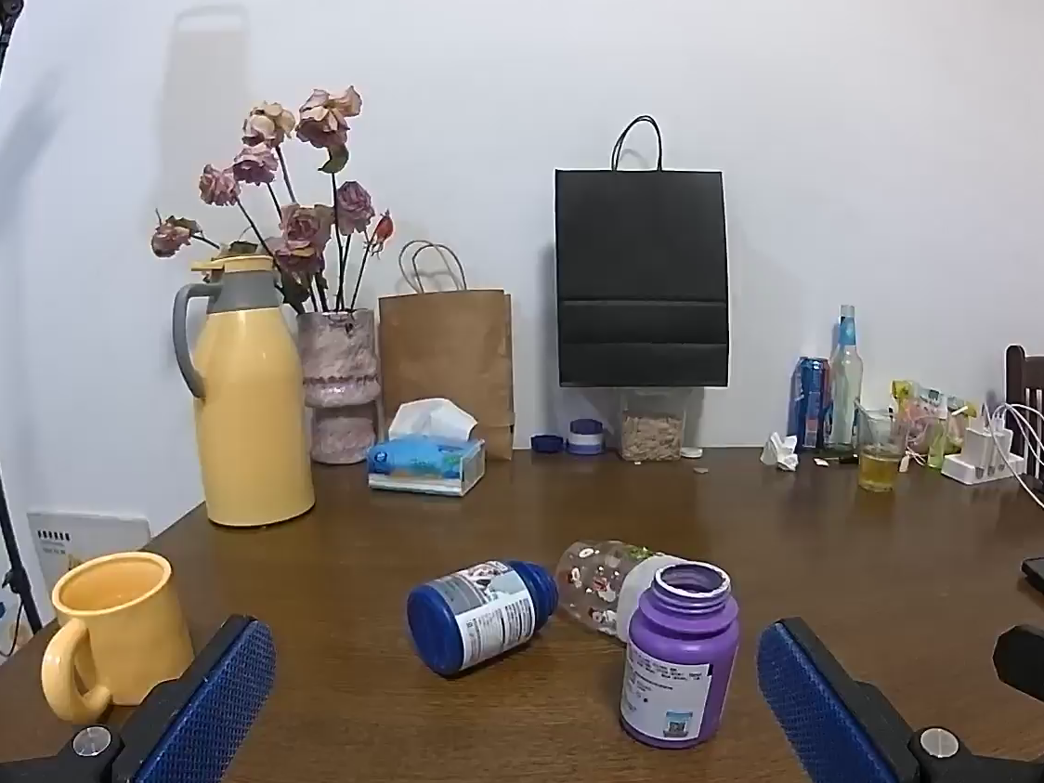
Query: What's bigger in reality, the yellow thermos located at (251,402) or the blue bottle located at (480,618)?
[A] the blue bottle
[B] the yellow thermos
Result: B
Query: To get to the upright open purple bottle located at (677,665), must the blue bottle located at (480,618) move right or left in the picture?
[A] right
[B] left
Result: A
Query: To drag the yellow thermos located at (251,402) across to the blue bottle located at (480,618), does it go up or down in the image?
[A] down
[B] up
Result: A
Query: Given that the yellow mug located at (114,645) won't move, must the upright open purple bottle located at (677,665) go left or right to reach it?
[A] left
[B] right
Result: A
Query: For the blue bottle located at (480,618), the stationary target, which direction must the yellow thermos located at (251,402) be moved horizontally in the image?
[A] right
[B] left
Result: A
